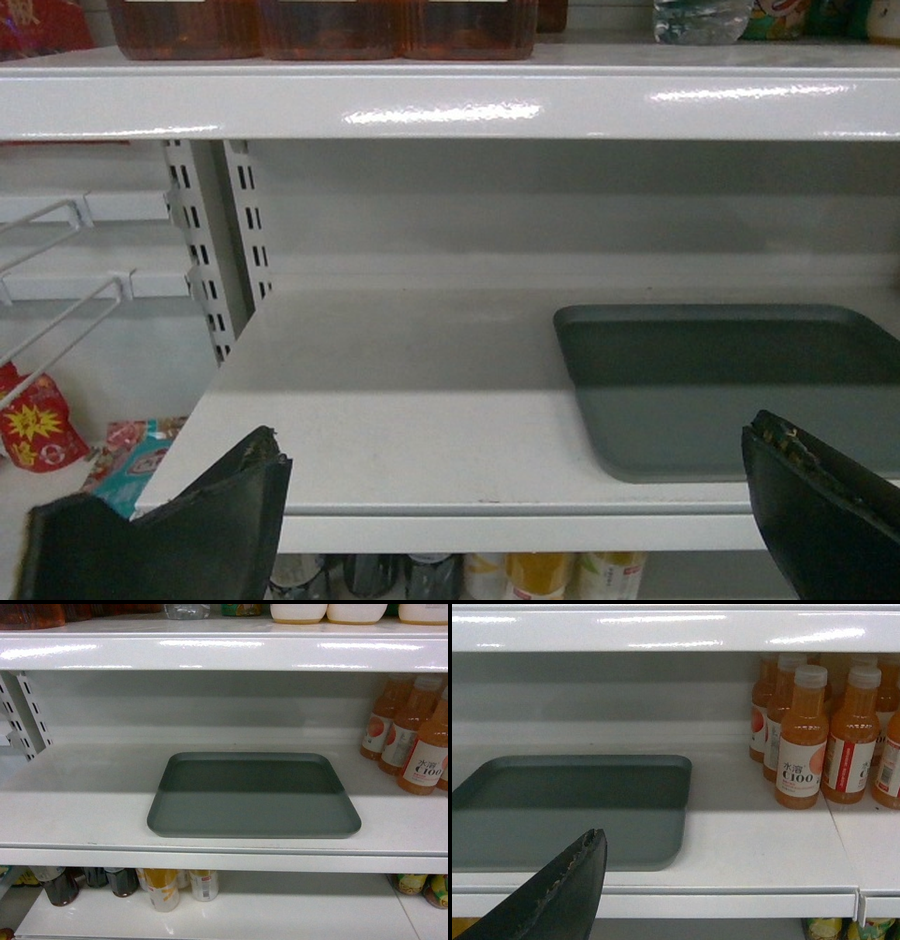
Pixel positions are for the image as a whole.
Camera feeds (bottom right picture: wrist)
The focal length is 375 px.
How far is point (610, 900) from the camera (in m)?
0.40
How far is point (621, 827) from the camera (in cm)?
48.6
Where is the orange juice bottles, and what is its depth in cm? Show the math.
Location: (856, 742)
Edges: (842, 803), (865, 663)
Size in the image = √((865 - 842)² + (803 - 663)²) = 142 px
Actual size ≈ 19.7 cm
Distance from the camera = focal length · actual size / size in the image = 375 · 19.7 / 142 = 52.0 cm
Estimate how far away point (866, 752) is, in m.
0.50
